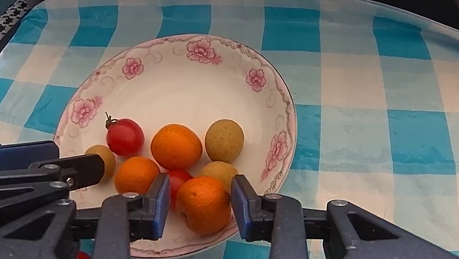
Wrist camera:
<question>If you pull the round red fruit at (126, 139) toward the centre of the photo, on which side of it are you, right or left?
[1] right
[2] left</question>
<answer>[1] right</answer>
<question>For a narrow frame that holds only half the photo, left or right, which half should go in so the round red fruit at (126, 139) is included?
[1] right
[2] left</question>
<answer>[2] left</answer>
